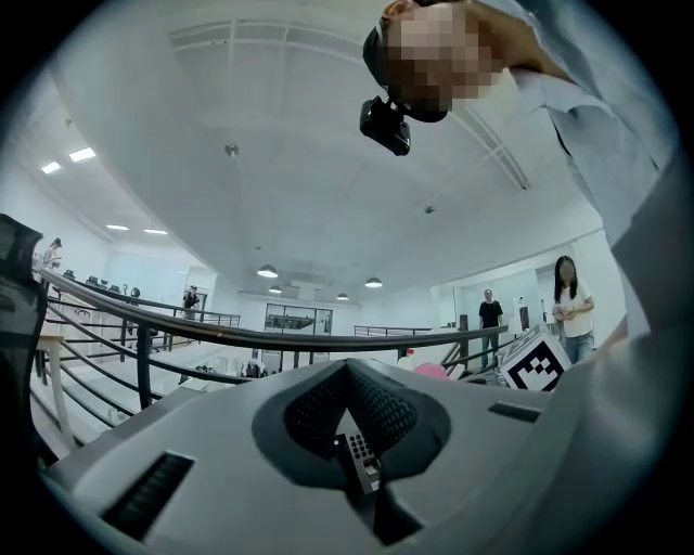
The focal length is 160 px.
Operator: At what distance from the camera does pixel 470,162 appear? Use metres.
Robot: 2.019 metres
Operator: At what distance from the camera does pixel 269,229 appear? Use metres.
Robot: 4.241 metres
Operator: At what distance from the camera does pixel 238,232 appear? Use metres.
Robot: 4.194 metres
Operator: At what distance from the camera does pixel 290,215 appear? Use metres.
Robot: 3.757 metres
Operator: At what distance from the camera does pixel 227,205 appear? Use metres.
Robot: 3.092 metres
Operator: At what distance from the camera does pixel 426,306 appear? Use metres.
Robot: 4.943 metres
